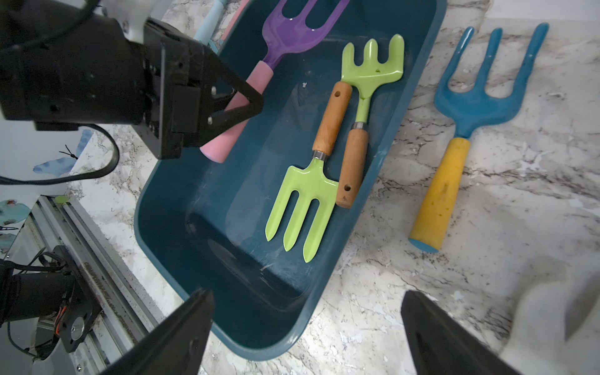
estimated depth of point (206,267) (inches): 10
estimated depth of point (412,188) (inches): 8
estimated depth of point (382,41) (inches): 10
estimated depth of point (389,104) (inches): 9
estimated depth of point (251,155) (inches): 12
